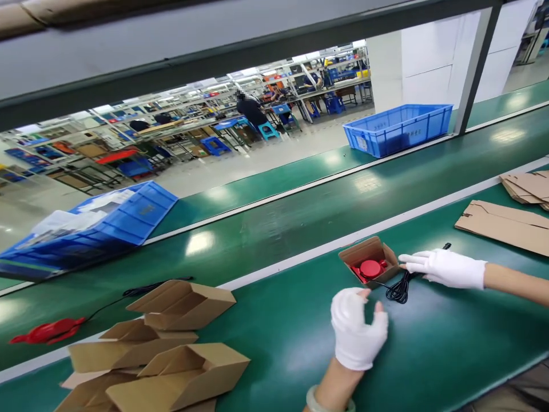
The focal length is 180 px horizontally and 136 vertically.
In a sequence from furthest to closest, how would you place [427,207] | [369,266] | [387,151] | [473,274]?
[387,151]
[427,207]
[369,266]
[473,274]

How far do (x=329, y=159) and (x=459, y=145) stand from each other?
0.759m

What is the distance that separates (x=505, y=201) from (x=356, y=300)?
0.549 metres

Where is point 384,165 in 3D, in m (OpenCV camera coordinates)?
(0.510, -0.270, 0.761)

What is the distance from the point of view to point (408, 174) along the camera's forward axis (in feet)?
2.130

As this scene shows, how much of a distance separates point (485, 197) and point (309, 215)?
0.584 metres

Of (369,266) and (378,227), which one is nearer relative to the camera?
(369,266)

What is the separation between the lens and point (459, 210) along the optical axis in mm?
364

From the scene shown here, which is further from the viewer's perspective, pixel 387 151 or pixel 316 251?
pixel 387 151

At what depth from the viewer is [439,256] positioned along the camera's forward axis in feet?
0.843

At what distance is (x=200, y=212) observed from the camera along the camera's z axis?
3.808 feet

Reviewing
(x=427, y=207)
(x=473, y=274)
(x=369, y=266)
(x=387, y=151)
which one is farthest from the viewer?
(x=387, y=151)

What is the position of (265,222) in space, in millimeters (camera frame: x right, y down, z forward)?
(-28, 88, 785)

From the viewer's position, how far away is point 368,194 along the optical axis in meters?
0.638

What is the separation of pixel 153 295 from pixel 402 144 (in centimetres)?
109.0

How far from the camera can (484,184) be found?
0.378m

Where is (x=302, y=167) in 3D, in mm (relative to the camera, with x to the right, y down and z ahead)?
(186, -351, 1267)

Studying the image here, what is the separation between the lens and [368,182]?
2.285 ft

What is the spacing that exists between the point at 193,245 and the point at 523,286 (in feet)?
3.293

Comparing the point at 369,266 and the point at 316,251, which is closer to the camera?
the point at 369,266

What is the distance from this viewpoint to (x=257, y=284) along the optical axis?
1.752ft

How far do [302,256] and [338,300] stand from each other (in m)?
0.260

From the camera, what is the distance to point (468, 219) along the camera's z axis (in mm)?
327
